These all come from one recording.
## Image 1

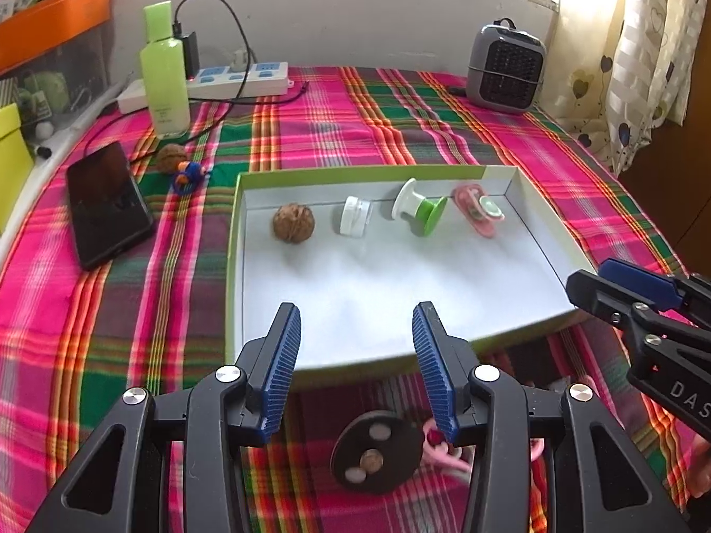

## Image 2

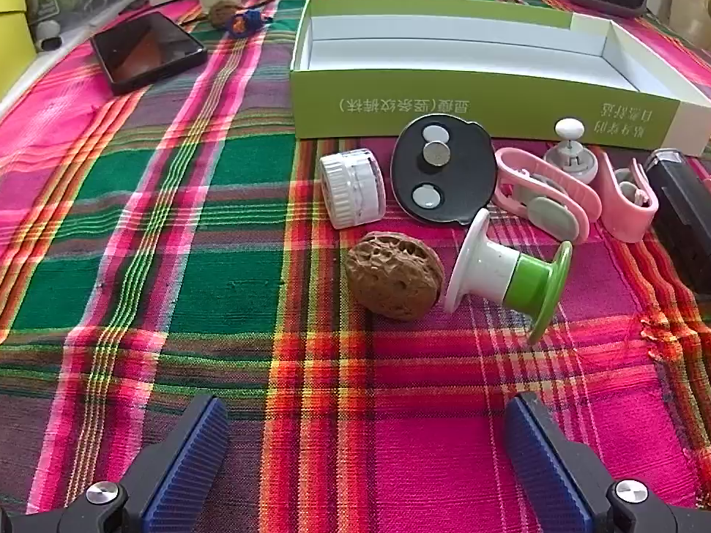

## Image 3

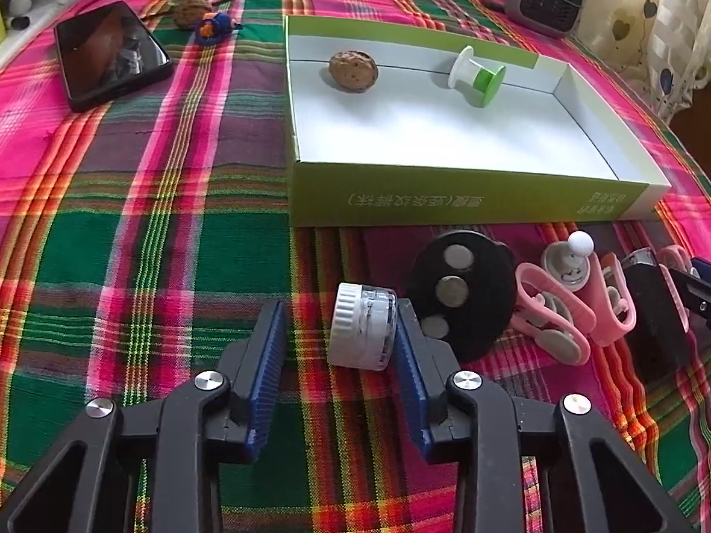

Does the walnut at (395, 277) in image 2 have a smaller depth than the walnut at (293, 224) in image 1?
yes
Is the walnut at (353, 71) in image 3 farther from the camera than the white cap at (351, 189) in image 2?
yes
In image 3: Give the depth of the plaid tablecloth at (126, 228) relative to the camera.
14.1 cm
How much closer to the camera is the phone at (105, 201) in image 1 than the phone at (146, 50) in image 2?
6.5 cm
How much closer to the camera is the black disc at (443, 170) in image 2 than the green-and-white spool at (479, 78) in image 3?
5.9 cm
